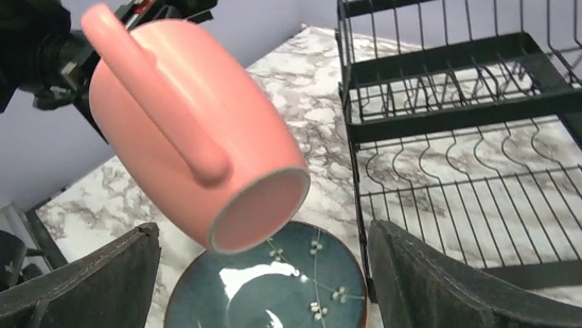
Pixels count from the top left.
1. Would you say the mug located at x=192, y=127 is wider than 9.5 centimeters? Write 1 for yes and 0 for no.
0
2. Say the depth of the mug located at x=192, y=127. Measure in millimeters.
The depth is 159 millimeters.
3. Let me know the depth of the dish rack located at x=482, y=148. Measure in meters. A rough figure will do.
The depth is 0.58 meters.
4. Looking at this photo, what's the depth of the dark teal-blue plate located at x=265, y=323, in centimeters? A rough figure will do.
Approximately 43 centimeters.
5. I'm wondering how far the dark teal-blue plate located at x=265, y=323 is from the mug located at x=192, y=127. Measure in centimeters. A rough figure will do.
About 32 centimeters, straight-line.
